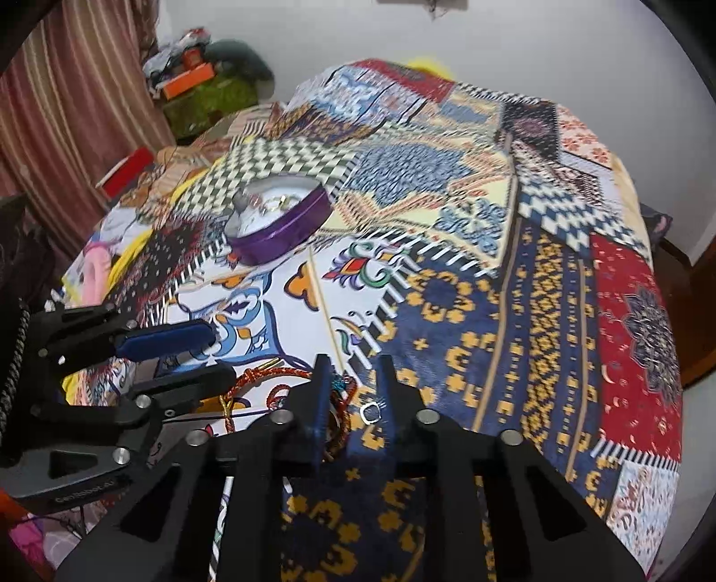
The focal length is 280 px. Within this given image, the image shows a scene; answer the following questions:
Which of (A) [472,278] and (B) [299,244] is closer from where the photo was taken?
(A) [472,278]

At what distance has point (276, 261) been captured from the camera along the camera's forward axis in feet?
0.73

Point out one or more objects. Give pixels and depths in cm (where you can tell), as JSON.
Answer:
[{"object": "patchwork quilt", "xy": [559, 291], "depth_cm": 16.0}, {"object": "striped curtain", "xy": [72, 103]}]

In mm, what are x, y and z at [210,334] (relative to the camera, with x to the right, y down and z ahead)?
(-80, 23, 145)

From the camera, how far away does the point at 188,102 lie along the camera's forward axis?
1.04m

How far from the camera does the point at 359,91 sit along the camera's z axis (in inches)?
17.90

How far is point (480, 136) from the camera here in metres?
0.29

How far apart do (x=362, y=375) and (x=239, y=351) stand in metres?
0.07

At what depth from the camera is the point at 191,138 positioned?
1.30m

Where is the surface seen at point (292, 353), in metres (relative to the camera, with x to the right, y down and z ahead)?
(-0.030, 0.031, 0.144)

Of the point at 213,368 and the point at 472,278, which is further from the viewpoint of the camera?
the point at 472,278

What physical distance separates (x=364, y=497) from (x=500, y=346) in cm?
10.0

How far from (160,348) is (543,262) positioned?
264mm

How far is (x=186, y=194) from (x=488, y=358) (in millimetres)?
414

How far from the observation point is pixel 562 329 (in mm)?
142

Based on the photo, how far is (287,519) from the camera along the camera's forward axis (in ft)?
0.27

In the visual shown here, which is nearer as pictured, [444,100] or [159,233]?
[159,233]

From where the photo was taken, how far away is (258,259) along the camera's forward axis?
227 mm
